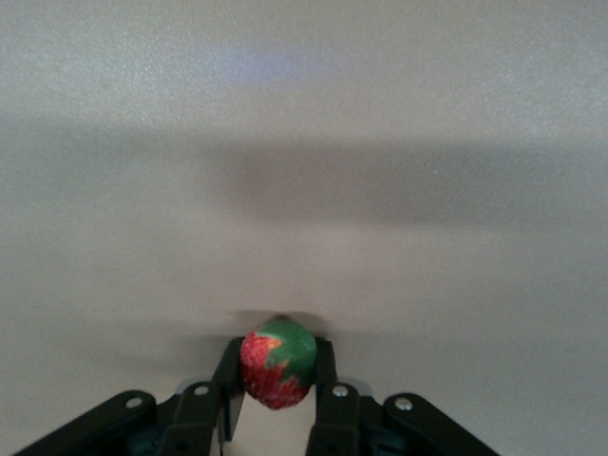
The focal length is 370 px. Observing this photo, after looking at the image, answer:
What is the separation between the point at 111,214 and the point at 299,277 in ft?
0.25

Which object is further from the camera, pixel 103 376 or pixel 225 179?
pixel 103 376

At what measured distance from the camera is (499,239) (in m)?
0.14

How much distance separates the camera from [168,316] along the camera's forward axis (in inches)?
5.91

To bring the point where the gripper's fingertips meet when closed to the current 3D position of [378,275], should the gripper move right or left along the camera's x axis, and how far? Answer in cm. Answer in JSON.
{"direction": "right", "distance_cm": 3.9}

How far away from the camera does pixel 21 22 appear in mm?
120

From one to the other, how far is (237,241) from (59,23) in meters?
0.09

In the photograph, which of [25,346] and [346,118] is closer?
[346,118]

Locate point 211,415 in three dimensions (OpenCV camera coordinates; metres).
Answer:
(-0.028, 0.054, 0.106)

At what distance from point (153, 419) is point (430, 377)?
111 mm

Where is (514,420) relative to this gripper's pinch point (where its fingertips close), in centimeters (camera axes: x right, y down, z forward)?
(10.5, 2.6, 0.0)

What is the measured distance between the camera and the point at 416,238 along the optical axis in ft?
0.46

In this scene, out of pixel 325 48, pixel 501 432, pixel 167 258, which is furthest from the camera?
pixel 501 432

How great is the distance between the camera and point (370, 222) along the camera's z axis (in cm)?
13.8

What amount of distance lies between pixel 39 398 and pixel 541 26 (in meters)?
0.24

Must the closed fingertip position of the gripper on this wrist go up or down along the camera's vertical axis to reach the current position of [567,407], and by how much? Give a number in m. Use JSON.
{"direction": "down", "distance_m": 0.019}

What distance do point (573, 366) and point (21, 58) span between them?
242 millimetres

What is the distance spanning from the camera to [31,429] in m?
0.17

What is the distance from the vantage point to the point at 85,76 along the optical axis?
0.12 m

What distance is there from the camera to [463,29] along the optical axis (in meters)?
0.12

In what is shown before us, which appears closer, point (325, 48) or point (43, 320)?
point (325, 48)

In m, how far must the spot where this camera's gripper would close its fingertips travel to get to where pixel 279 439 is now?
0.04

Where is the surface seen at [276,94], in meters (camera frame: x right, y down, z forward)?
(-0.010, -0.046, 0.125)

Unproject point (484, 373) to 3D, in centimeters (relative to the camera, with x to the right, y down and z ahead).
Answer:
(7.7, 6.2, 15.7)

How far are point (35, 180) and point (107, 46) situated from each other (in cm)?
5.6

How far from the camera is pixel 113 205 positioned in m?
0.14

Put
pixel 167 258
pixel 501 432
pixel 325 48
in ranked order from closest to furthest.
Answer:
pixel 325 48 → pixel 167 258 → pixel 501 432
